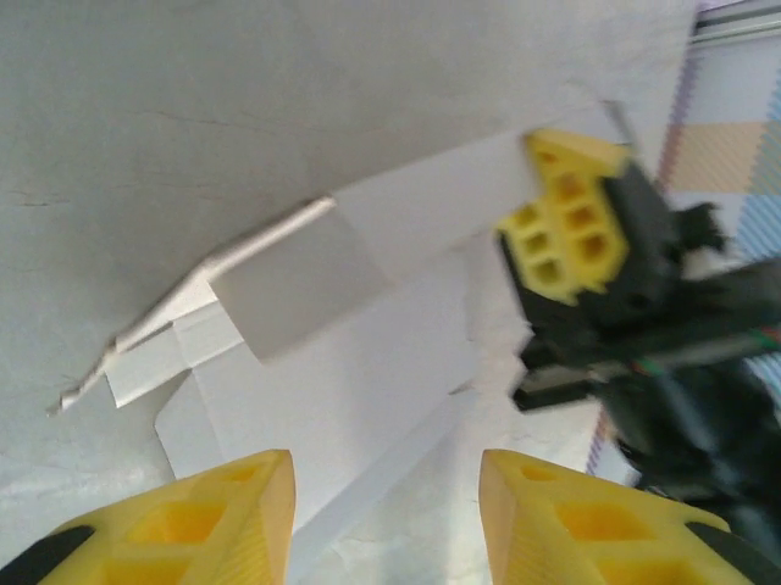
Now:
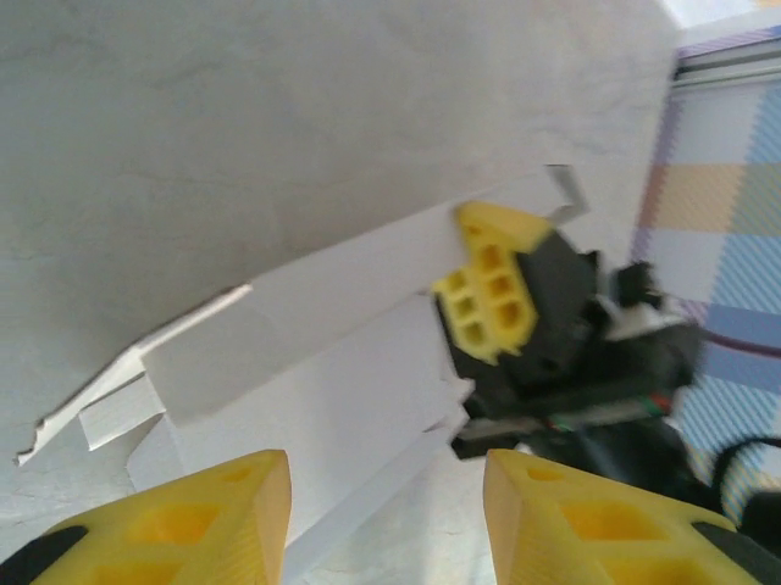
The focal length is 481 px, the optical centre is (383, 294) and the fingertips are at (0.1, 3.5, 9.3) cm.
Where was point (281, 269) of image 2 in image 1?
[360, 186]
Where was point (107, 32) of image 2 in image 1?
out of view
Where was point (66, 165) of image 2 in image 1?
[81, 100]
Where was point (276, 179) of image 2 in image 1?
[303, 125]
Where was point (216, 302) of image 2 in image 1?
[296, 216]
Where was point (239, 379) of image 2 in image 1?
[327, 302]
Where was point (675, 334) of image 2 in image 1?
[774, 267]
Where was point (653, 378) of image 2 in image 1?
[769, 308]
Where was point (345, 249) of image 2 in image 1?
[422, 168]
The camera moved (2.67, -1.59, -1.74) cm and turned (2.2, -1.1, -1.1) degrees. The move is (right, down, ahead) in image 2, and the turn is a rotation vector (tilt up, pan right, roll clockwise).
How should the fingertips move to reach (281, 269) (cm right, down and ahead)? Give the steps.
Same point in image 1: (360, 186)
Lens distortion: small
Without the rotation = (360, 186) rotated by (-2.2, 1.1, 1.1) degrees = (371, 205)
Parallax in x = 371 - 281 = 90 px
Pixels from centre = 371 - 383 = -12 px
Depth = (focal length · move right - pixels from centre · move ahead) / parallax = (481 · 2.67 - (-12) · (-1.74)) / 90 = (1284.27 - 20.88) / 90 = 1263.39 / 90 = 14.0 cm
Right of the camera = (x - centre x) · depth / focal length = (281 - 383) · 14.0 / 481 = -3.0 cm
Down from the camera = (y - centre y) · depth / focal length = (269 - 294) · 14.0 / 481 = -0.7 cm
From the fingertips = (right, down, depth) - fingertips = (-3.0, -0.7, 14.0) - (0.1, 3.5, 9.3) = (-3.1, -4.2, 4.7) cm
Between the fingers? no
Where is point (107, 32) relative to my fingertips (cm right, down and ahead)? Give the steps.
Same point in image 1: out of view, so can't triangulate
Estimated depth ≈ 22.2 cm
Right of the camera ≈ -12.9 cm
Down from the camera ≈ -12.3 cm
From the fingertips = (right, down, depth) - fingertips = (-12.9, -12.3, 22.2) - (0.1, 3.5, 9.3) = (-13.0, -15.8, 12.9) cm
Between the fingers? no
